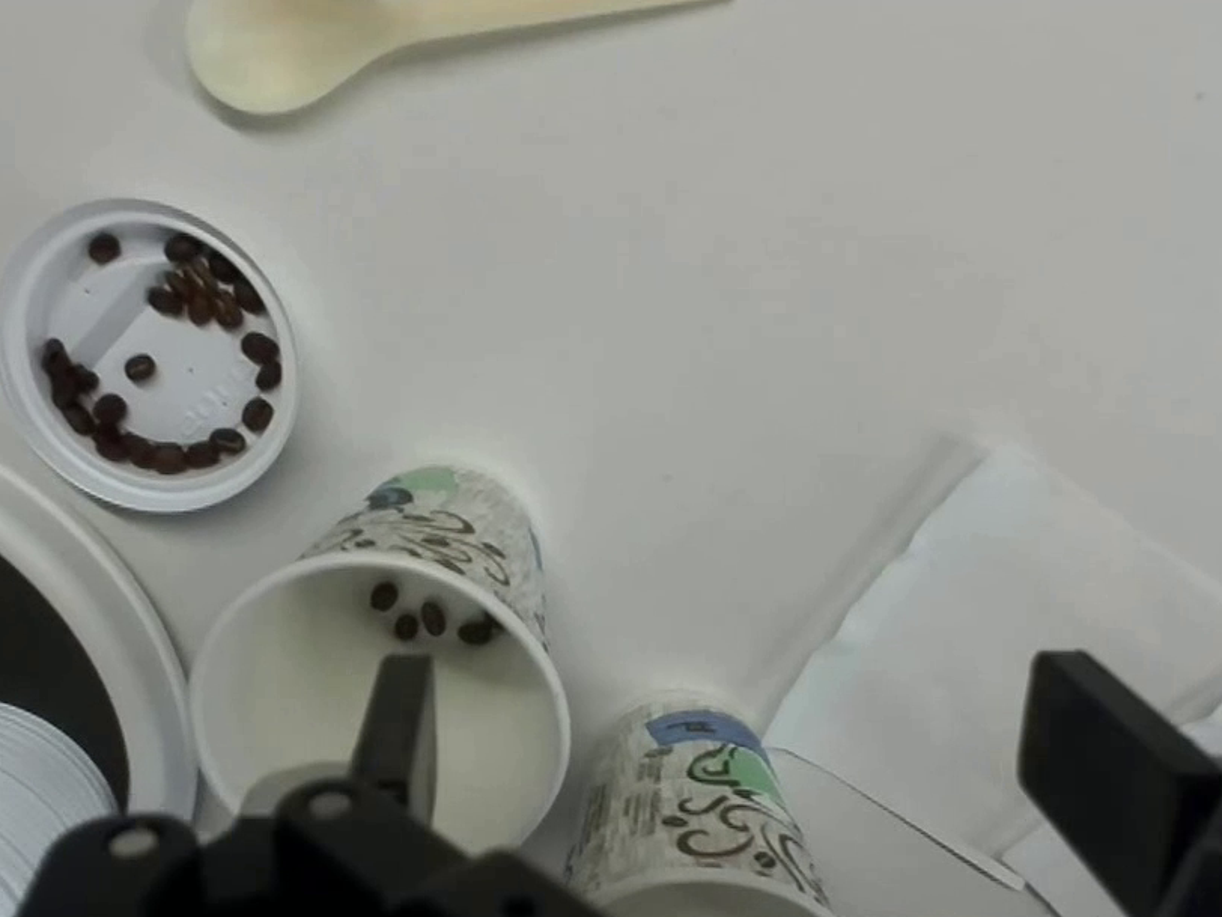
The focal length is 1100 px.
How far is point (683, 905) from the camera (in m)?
0.269
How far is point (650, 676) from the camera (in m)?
0.368
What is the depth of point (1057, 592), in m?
0.346
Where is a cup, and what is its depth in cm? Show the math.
Position in the image: (437, 547)
Opposite edges: (188, 705), (547, 642)
Size in pixels = √((547 - 188)² + (705 - 642)²) = 364 px
Actual size ≈ 8.3 cm
Depth = focal length × actual size / size in pixels = 1100 × 8.3 / 364 = 25.1 cm
